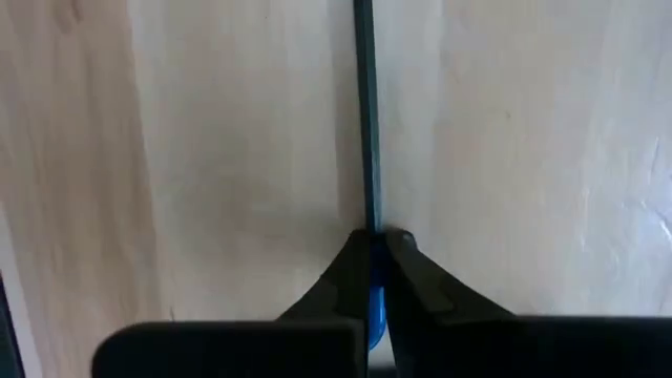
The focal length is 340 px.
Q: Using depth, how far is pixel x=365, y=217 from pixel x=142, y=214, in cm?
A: 6.1 centimeters.
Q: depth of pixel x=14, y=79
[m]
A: 0.080 meters.
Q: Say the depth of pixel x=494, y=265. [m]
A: 0.100 meters.
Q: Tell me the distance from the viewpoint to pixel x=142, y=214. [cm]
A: 9.1 centimeters.
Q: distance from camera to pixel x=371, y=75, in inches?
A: 3.3 inches.
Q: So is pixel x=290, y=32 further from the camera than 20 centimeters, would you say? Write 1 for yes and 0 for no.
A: 0
